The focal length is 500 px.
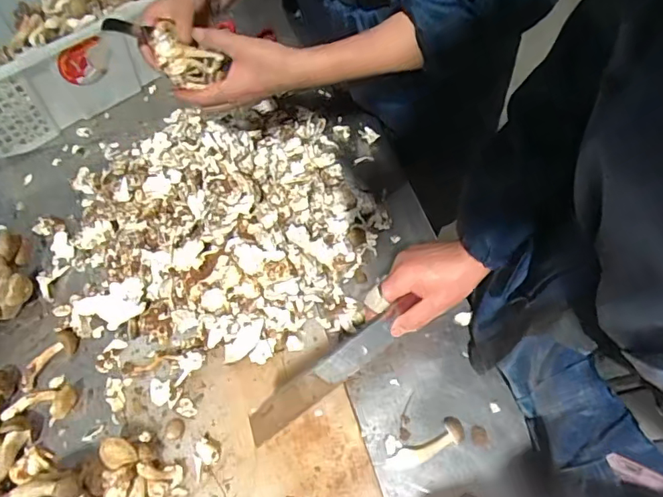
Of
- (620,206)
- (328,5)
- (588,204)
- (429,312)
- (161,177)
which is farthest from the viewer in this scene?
(161,177)

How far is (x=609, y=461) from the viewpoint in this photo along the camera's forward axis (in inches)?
16.38

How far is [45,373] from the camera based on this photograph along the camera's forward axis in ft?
2.127

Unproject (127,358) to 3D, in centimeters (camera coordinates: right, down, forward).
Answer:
(-25.7, 13.9, 63.7)

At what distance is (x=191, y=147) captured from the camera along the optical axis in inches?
29.98

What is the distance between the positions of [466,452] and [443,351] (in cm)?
11.8

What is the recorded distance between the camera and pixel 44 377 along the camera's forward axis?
25.55 inches

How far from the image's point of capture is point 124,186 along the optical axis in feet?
2.408

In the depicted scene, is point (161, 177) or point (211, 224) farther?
point (161, 177)

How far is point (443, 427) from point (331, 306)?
198mm

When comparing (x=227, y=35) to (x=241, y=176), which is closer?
(x=227, y=35)

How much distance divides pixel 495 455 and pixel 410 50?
0.459m

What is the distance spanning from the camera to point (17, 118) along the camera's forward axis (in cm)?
89.1

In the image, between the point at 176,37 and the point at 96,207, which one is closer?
the point at 176,37

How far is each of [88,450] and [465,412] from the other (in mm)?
447

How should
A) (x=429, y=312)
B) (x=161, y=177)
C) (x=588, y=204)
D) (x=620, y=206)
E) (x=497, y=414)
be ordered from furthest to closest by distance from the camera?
(x=161, y=177), (x=497, y=414), (x=429, y=312), (x=588, y=204), (x=620, y=206)

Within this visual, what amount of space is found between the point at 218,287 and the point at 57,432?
0.826ft

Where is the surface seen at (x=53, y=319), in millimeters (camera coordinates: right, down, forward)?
(-381, 98, 691)

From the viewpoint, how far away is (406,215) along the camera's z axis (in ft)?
2.357

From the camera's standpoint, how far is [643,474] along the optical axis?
0.404m

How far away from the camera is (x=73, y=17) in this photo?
1.030m

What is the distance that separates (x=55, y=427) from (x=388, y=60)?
1.896ft

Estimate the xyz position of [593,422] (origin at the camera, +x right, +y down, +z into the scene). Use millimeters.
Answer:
(214, 143, 413)
